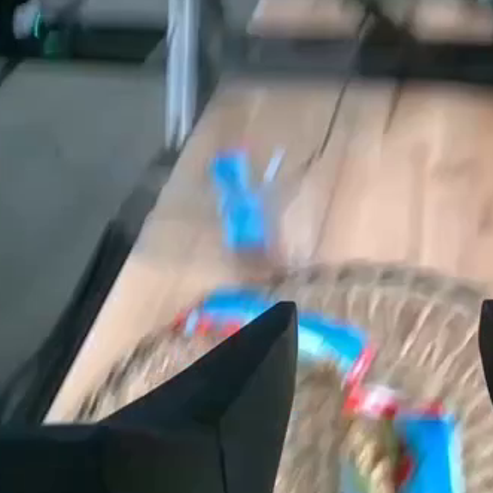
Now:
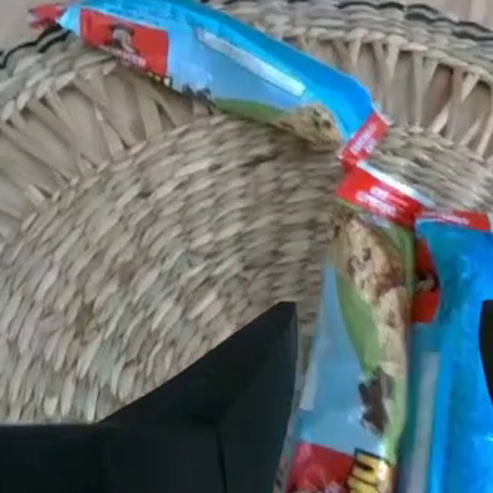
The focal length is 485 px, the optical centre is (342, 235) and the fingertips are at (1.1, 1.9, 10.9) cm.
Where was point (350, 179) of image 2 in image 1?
[351, 397]
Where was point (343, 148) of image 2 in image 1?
[345, 377]
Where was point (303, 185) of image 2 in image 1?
[325, 401]
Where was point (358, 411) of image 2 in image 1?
out of view
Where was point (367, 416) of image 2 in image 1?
out of view
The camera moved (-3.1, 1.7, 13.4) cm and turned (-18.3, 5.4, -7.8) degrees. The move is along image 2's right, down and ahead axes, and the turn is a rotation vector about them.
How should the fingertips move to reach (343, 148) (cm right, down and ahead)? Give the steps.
In image 1: (345, 377)
Lens distortion: small
With the camera's turn undone = (345, 377) rotated by (18.3, -5.4, 7.8) degrees = (291, 215)
Shift in y = 215 − 148 = 67 px
Pixels from centre = 215 − 235 = -20 px
Depth = (focal length × move down − pixels from centre × move ahead) / shift = (485 × 1.7 − (-20) × 13.4) / 67 = (824.5 − (-268)) / 67 = 1092.5 / 67 = 16.3 cm
Right of the camera = (x − centre x) × depth / focal length = (343 − 342) × 16.3 / 485 = 0.0 cm
Down from the camera = (y − centre y) × depth / focal length = (148 − 235) × 16.3 / 485 = -2.9 cm
Offset = (right, down, depth) − fingertips = (0.0, -2.9, 16.3) − (1.1, 1.9, 10.9) = (-1.1, -4.8, 5.4) cm
Would closing now pinch that exact spot? no
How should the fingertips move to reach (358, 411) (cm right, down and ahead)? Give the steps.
In image 1: out of view, so can't triangulate
Estimated depth ≈ 14.0 cm
Right of the camera = (x − centre x) × depth / focal length = (358 − 342) × 14.0 / 485 = 0.5 cm
Down from the camera = (y − centre y) × depth / focal length = (411 − 235) × 14.0 / 485 = 5.1 cm
Offset = (right, down, depth) − fingertips = (0.5, 5.1, 14.0) − (1.1, 1.9, 10.9) = (-0.6, 3.2, 3.1) cm
Would closing now pinch that exact spot? no
